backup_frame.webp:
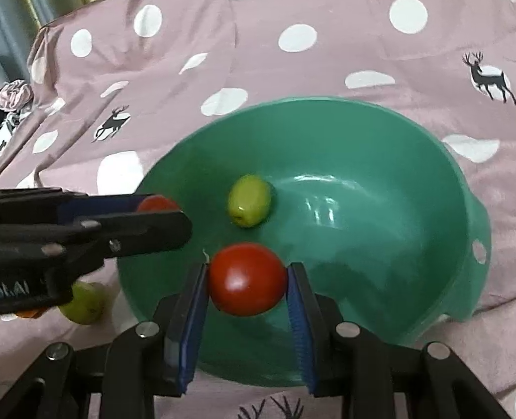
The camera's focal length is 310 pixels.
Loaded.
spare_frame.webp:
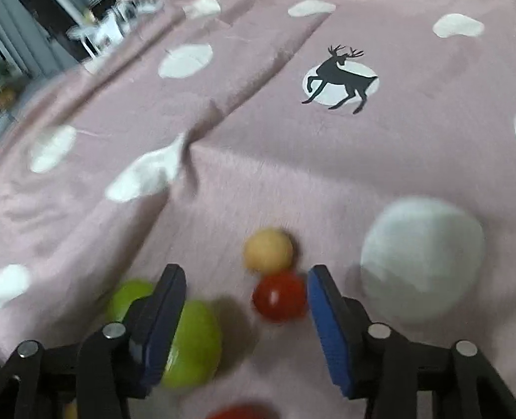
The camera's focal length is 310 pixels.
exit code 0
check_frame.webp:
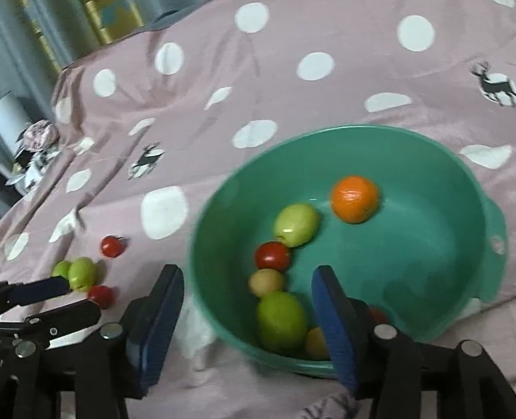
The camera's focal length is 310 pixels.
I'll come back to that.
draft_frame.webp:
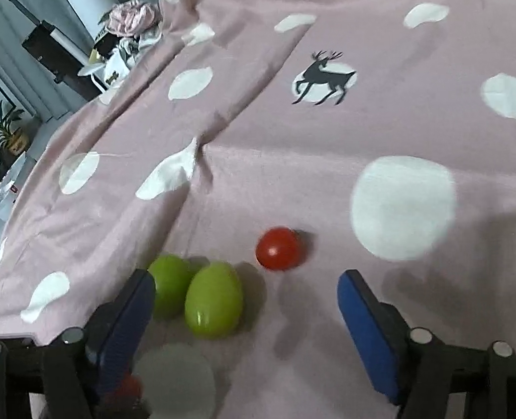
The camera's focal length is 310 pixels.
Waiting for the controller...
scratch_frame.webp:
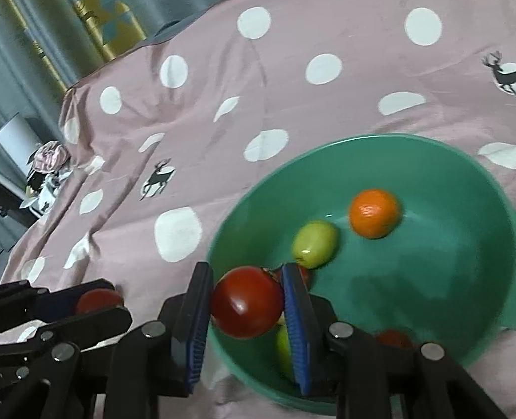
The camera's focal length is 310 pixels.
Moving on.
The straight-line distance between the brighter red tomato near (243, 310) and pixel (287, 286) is 1.9 cm.
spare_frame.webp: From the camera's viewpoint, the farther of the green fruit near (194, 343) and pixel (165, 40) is pixel (165, 40).
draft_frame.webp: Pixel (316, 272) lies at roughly 19.0 cm from the camera.
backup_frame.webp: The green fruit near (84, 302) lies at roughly 20.6 cm from the camera.
